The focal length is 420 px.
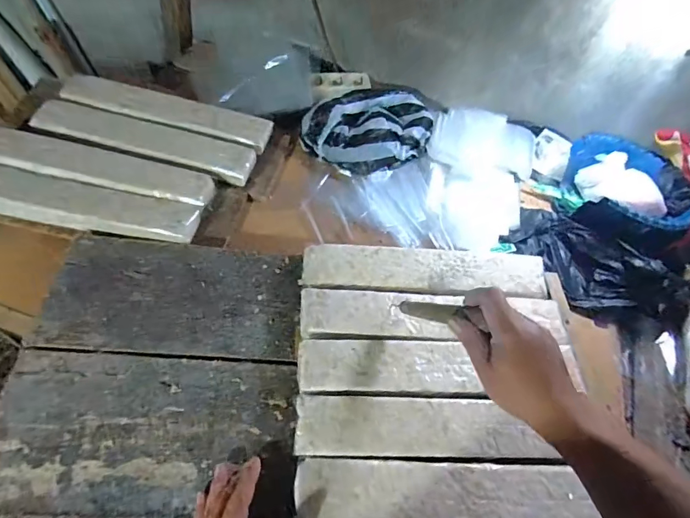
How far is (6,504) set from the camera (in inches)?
16.58

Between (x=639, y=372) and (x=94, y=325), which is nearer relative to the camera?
(x=94, y=325)

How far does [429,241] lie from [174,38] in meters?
0.732

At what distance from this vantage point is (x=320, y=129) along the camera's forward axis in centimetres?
76.2

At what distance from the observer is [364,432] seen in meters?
0.473

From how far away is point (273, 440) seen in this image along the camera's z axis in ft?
1.606

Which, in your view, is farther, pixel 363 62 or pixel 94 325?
pixel 363 62

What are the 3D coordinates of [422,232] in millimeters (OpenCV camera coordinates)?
(134, -46, 724)

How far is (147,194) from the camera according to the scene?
0.638 m

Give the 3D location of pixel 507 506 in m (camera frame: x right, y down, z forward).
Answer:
(0.178, 0.271, 0.455)

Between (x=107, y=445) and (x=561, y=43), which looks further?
(x=561, y=43)

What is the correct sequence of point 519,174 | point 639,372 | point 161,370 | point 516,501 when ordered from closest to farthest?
point 516,501 < point 161,370 < point 639,372 < point 519,174

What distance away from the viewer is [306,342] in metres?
0.521

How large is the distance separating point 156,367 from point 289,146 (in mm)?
475

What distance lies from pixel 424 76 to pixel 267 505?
2.631ft

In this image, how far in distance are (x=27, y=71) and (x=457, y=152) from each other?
1.237m

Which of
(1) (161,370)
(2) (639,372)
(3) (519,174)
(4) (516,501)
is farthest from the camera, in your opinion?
(3) (519,174)

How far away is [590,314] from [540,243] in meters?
0.138

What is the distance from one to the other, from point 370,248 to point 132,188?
1.271 feet

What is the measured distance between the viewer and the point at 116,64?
3.700ft

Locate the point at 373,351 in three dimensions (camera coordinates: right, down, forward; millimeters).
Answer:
(36, 117, 526)

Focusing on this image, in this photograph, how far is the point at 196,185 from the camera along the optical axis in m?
0.689

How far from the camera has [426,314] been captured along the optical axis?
51.2 cm
